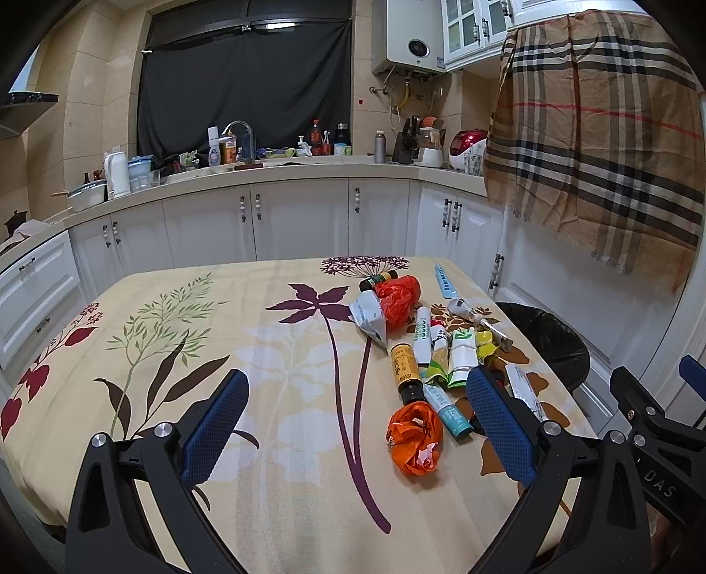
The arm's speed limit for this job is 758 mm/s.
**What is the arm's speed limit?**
758 mm/s.

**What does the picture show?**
A kitchen with white cabinets and a flower-patterned table holding a cluster of tubes, bottles and crumpled bags, with gripper jaws in the foreground.

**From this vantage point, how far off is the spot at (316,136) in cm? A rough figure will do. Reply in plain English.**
It's 150 centimetres away.

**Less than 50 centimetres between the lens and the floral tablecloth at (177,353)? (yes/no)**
yes

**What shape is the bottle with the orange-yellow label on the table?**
Roughly cylindrical.

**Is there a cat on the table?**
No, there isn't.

